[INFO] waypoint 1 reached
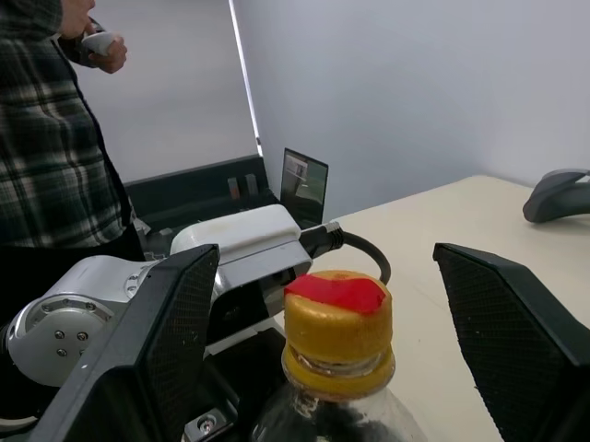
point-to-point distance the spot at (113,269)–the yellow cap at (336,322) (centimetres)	17.9
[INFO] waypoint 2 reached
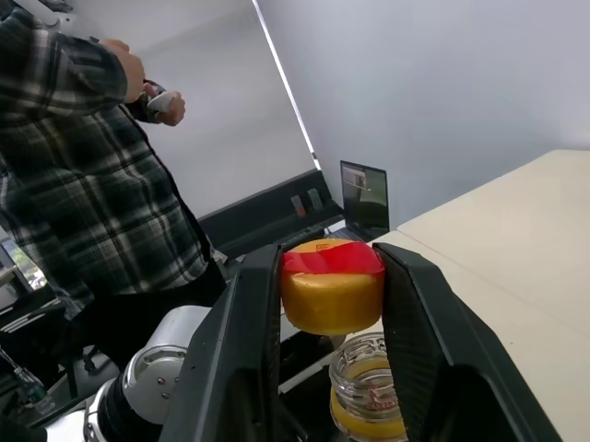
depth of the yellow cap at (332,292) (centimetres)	8.3
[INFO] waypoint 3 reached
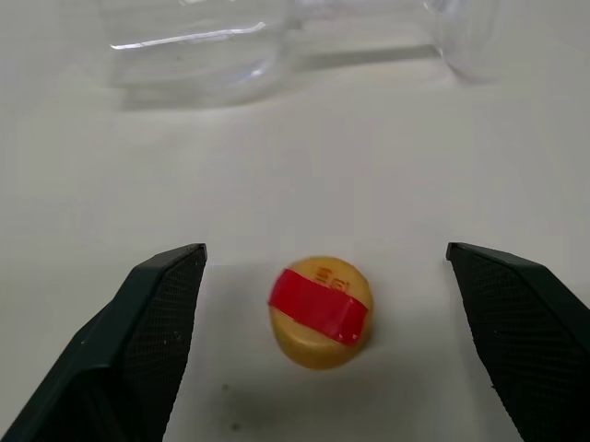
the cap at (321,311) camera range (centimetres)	9.2
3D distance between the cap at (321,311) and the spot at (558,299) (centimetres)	4.9
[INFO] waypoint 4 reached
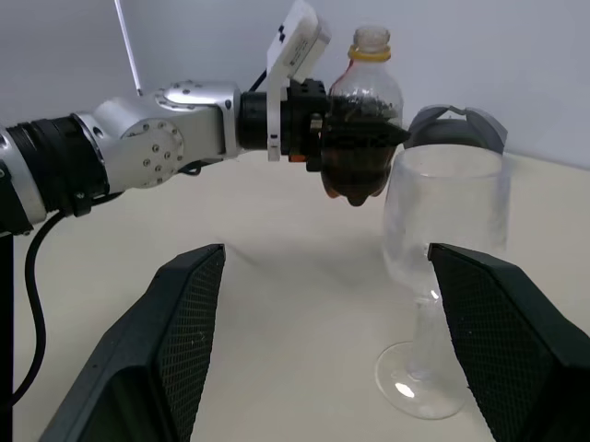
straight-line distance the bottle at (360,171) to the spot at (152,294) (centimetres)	24.4
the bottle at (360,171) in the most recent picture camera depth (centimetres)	29.4
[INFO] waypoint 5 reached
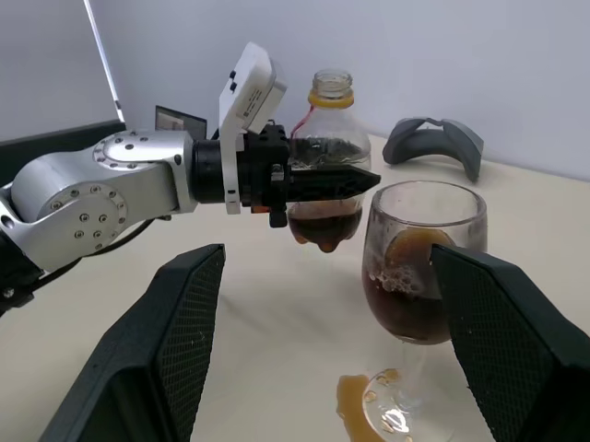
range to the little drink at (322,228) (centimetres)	30.1
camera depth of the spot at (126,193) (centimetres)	23.7
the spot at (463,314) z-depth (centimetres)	8.6
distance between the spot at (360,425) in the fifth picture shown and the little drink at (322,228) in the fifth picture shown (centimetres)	14.5
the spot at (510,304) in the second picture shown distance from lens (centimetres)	41.3
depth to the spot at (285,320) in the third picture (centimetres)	9.3
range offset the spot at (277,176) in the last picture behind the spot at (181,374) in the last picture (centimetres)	18.8
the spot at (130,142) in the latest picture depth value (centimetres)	24.9
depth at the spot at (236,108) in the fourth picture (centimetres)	27.9
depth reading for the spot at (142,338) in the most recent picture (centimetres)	6.1
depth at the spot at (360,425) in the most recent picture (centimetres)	24.9
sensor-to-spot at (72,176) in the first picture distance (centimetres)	69.6
